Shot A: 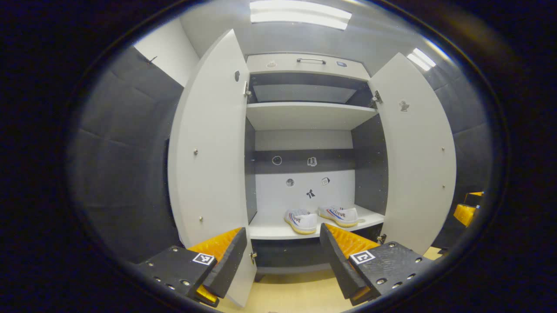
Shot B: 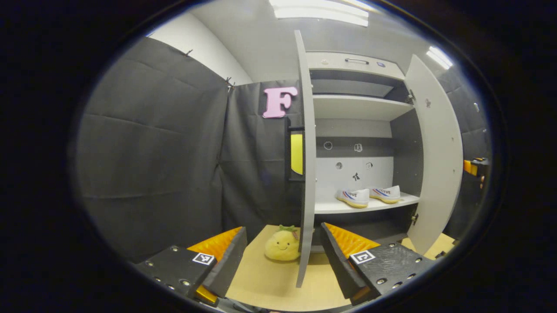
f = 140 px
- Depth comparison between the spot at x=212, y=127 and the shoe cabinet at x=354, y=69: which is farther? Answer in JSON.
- {"value": "spot at x=212, y=127"}
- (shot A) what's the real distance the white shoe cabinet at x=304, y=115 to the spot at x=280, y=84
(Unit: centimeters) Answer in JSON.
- {"value_cm": 17.3}
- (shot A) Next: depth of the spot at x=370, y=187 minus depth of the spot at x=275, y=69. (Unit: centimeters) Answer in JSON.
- {"value_cm": 7.8}
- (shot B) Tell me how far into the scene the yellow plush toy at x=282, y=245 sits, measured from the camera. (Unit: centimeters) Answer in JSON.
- {"value_cm": 55.7}
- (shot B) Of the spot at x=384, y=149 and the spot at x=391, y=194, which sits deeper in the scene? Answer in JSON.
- {"value": "spot at x=384, y=149"}
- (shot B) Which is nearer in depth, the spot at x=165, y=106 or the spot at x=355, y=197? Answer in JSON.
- {"value": "spot at x=355, y=197"}
